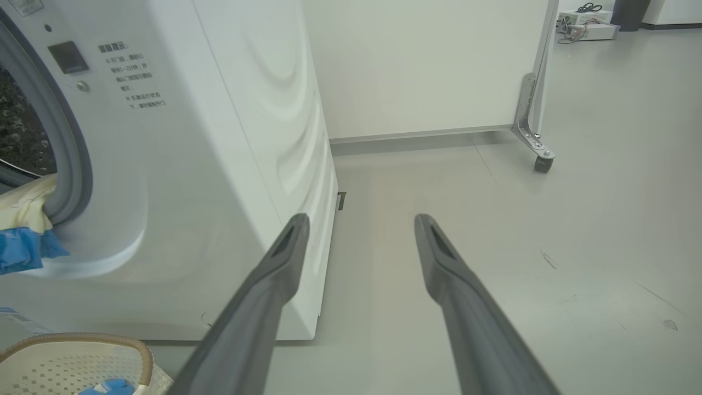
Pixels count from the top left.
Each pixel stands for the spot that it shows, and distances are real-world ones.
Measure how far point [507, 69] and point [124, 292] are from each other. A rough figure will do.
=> 99 centimetres
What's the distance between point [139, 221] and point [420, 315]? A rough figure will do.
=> 44 centimetres
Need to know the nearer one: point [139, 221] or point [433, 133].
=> point [139, 221]
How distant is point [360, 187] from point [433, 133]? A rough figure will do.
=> 30 centimetres
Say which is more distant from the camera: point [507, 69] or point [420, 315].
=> point [507, 69]
